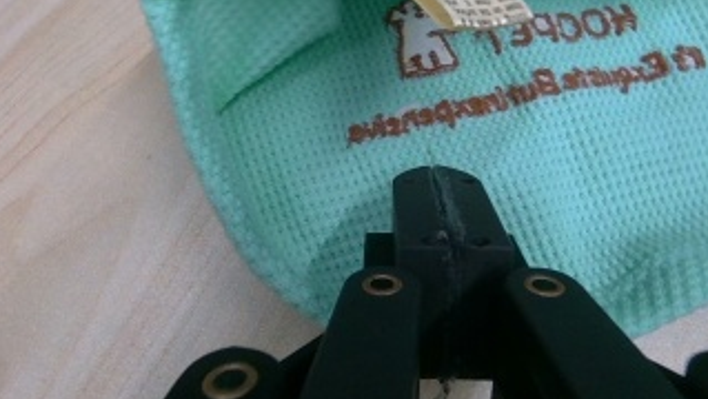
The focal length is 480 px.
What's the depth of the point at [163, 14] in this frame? Roughly 3.4 in from the viewpoint.
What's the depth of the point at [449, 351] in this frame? Roughly 3.0 in from the viewpoint.
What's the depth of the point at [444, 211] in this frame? Roughly 3.3 in from the viewpoint.
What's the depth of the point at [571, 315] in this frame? Roughly 2.4 in from the viewpoint.
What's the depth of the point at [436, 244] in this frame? Roughly 3.0 in from the viewpoint.
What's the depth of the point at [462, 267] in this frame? Roughly 2.9 in from the viewpoint.
